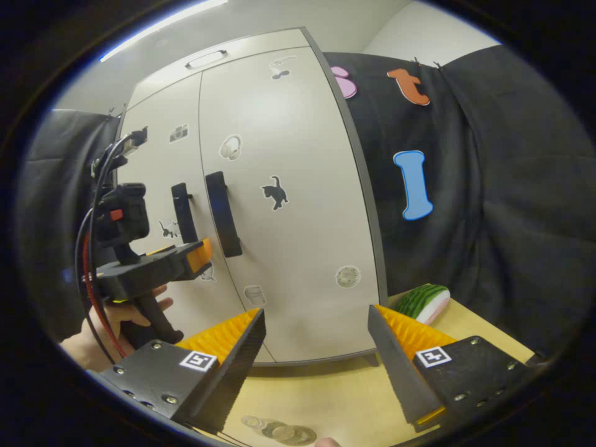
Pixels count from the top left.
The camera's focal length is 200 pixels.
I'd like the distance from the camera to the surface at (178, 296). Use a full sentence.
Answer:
The distance between the lens and the surface at (178, 296) is 351 millimeters.
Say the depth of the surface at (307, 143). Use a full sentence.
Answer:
The surface at (307, 143) lies at roughly 297 millimeters from the camera.
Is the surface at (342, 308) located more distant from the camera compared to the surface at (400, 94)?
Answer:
nope
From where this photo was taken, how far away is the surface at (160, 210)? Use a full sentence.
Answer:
The picture puts the surface at (160, 210) at a depth of 324 millimeters.
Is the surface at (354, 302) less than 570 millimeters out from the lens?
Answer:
yep
